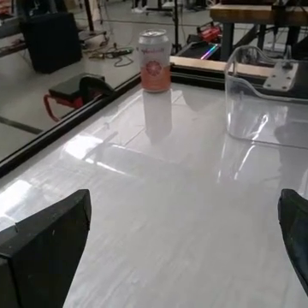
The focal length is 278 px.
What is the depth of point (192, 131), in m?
0.495
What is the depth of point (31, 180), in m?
0.412
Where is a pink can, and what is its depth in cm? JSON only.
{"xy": [154, 59], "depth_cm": 58.7}
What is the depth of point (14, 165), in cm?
43.9
